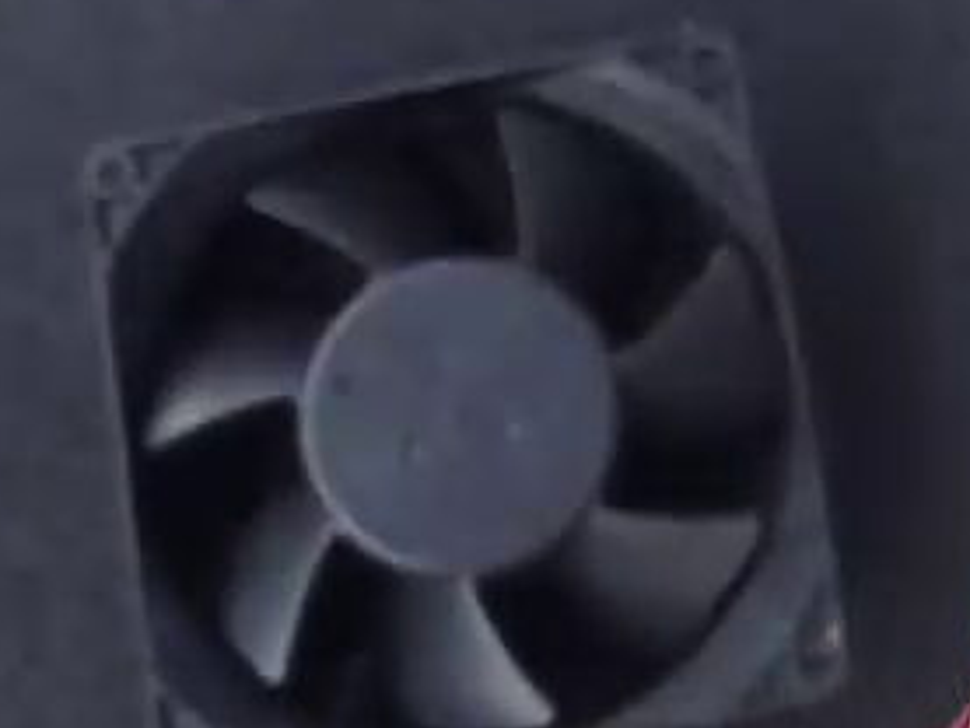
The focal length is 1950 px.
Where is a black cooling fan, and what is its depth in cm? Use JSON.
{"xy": [470, 449], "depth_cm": 25.3}
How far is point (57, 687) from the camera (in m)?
0.29
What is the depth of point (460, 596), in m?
0.25
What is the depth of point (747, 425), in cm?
25.1
